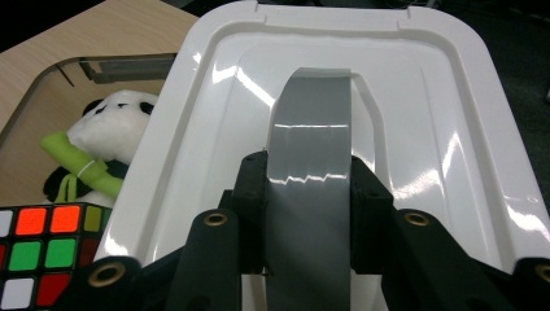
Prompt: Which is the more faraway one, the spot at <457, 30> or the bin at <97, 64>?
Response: The bin at <97, 64>, I'd say.

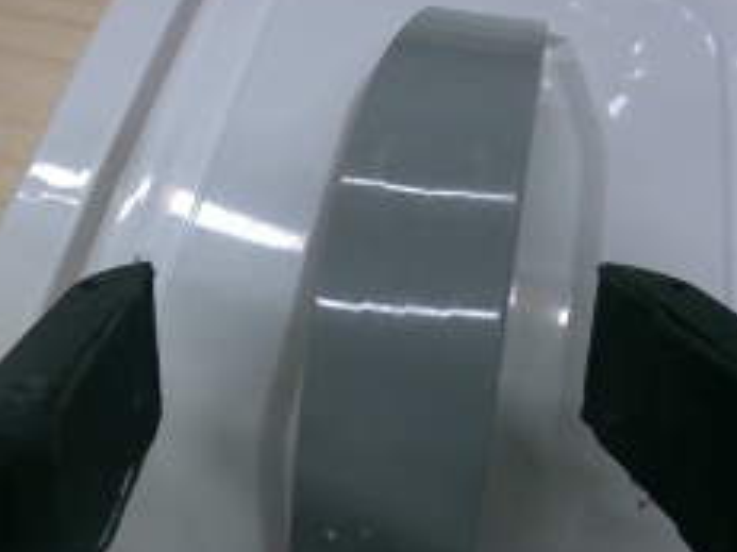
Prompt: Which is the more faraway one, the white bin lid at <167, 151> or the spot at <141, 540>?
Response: The white bin lid at <167, 151>, I'd say.

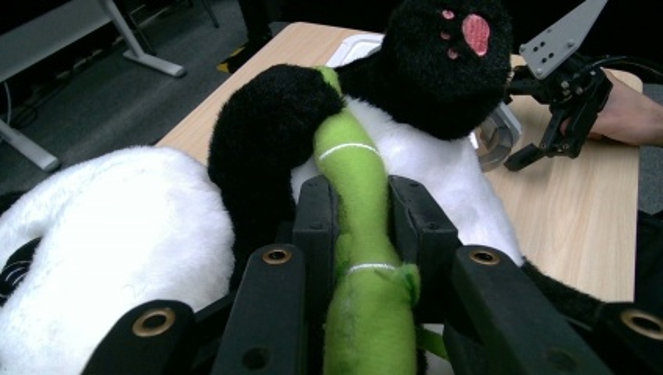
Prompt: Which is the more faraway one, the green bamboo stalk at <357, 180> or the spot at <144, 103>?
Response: The spot at <144, 103>, I'd say.

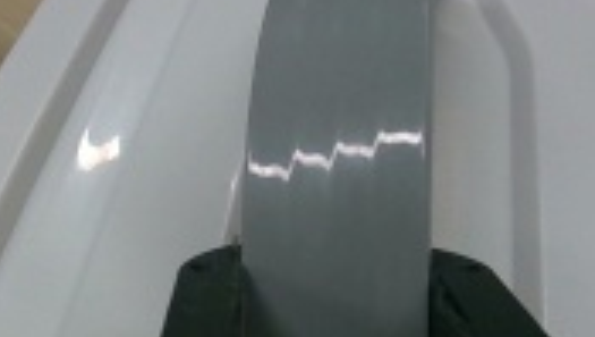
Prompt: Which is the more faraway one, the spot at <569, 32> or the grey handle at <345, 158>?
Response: The spot at <569, 32>, I'd say.

